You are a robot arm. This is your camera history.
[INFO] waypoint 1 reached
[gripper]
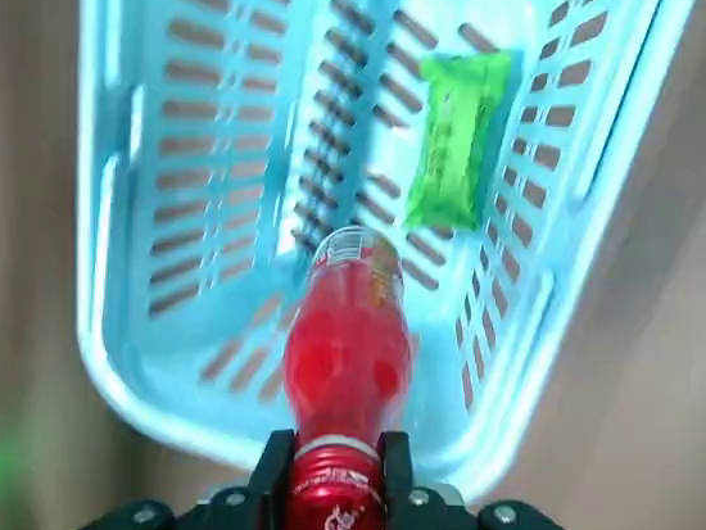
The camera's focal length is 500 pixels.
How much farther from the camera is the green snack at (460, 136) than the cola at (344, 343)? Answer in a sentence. Relative to the cola at (344, 343), the green snack at (460, 136) is further back by 0.166 meters.
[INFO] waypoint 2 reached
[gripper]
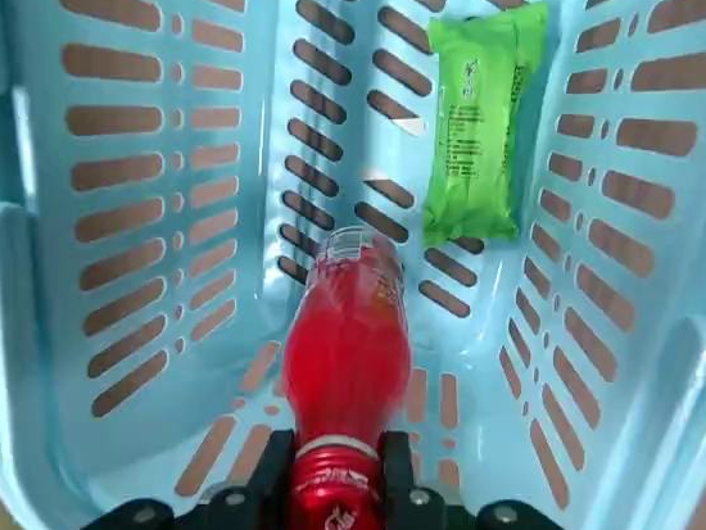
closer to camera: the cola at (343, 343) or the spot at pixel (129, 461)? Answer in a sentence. Between the cola at (343, 343) and the spot at pixel (129, 461), the lens is nearest to the cola at (343, 343).
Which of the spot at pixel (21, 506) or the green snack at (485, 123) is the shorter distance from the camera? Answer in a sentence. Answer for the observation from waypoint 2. Of the spot at pixel (21, 506) and the green snack at (485, 123), nearest the camera position is the spot at pixel (21, 506).
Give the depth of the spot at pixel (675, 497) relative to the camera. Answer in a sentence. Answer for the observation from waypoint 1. In camera coordinates, the spot at pixel (675, 497) has a depth of 0.408 meters.
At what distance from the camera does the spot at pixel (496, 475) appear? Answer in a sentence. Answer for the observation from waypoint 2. The distance from the camera to the spot at pixel (496, 475) is 0.224 meters.
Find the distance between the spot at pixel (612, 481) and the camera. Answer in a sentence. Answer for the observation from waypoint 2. Looking through the camera, the spot at pixel (612, 481) is about 0.156 meters away.
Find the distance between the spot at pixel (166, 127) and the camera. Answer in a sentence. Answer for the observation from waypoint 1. The spot at pixel (166, 127) is at a depth of 0.264 meters.
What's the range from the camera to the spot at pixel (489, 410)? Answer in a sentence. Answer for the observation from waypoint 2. The estimated depth of the spot at pixel (489, 410) from the camera is 0.269 meters.
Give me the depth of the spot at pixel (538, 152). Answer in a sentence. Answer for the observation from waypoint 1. The camera is separated from the spot at pixel (538, 152) by 0.262 meters.
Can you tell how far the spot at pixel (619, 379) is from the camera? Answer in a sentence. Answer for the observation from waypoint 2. The spot at pixel (619, 379) is at a depth of 0.161 meters.
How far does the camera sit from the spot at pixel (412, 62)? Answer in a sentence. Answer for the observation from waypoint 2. Seen from the camera, the spot at pixel (412, 62) lies at a depth of 0.281 meters.
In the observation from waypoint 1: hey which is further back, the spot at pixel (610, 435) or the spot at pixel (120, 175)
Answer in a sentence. Of the two, the spot at pixel (610, 435) and the spot at pixel (120, 175), the farther is the spot at pixel (610, 435).
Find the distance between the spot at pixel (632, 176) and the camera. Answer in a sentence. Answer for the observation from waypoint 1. Judging by eye, the spot at pixel (632, 176) is 0.351 meters from the camera.
